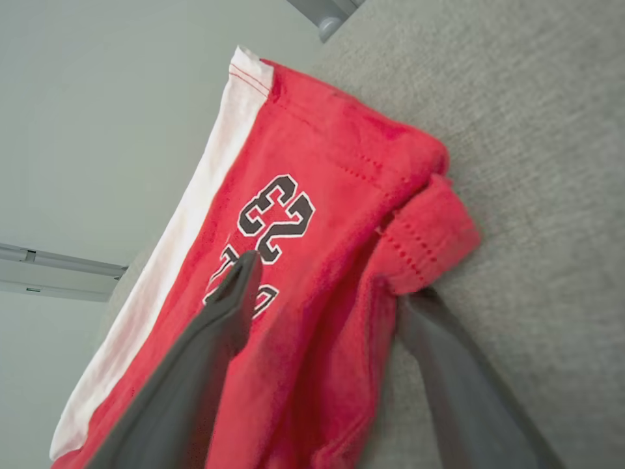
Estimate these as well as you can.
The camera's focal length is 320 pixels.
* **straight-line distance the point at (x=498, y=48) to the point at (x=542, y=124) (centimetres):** 3.2
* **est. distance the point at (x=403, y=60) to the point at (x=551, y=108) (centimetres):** 6.5
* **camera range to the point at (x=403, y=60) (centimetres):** 12.5
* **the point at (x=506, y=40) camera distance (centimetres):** 9.2
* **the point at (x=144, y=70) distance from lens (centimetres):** 50.2
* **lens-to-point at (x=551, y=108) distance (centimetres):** 7.7
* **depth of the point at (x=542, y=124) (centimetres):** 7.7
